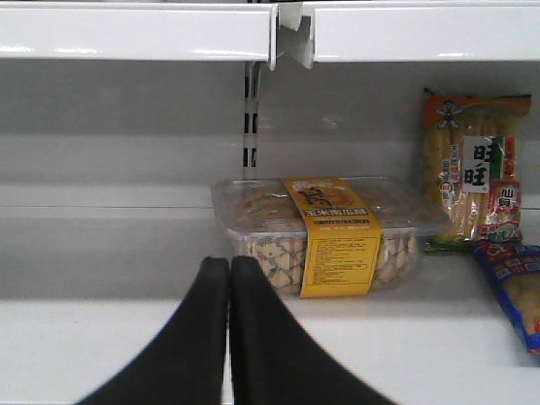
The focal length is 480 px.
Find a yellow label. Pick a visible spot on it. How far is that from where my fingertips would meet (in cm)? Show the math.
Where the fingertips would meet: pixel (229, 292), depth ≈ 12.0 cm
Yellow label: pixel (344, 231), depth ≈ 46.6 cm
Forward = object depth − fingertip depth = 46.6 − 12.0 = 34.6 cm
Right of the fingertips ≈ 11.1 cm
Down from the fingertips ≈ 2.7 cm
Straight-line distance = √(forward² + right² + down²) = √(34.6² + 11.1² + 2.7²) = 36.4 cm
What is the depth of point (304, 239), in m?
0.469
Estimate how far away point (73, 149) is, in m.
0.667
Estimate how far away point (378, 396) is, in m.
0.064
